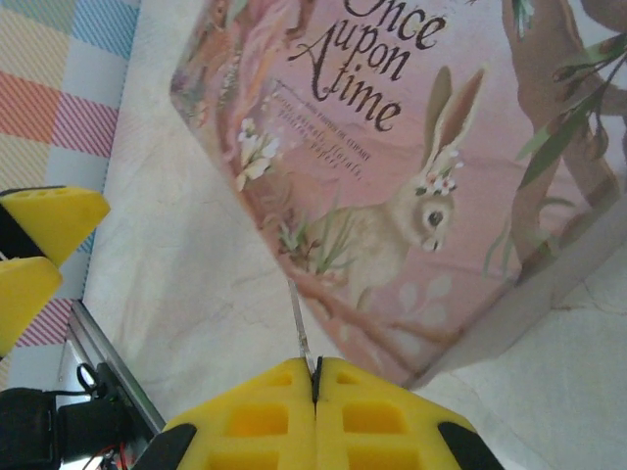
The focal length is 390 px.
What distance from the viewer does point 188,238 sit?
403 mm

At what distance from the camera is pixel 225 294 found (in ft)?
1.117

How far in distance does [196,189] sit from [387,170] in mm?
310

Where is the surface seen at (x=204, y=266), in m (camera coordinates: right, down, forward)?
(-0.101, 0.029, 0.373)

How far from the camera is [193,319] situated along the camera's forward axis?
37.6 centimetres

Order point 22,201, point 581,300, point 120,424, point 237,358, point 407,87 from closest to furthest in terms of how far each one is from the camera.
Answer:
point 407,87 < point 581,300 < point 22,201 < point 237,358 < point 120,424

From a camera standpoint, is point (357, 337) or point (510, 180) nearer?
point (510, 180)

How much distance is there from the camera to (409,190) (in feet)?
0.399

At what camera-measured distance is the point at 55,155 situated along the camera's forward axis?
2.062 ft

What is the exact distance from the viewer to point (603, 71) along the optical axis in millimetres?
88

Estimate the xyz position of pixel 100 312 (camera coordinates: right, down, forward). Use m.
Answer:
(-0.316, 0.116, 0.579)

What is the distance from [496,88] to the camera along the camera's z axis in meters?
0.105

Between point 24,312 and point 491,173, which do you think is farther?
point 24,312

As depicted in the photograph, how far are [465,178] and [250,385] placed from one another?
79 mm

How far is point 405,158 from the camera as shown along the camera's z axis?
12.4 cm

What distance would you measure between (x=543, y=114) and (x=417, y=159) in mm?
36

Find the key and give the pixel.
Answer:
(298,328)

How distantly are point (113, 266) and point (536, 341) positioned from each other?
0.550 m
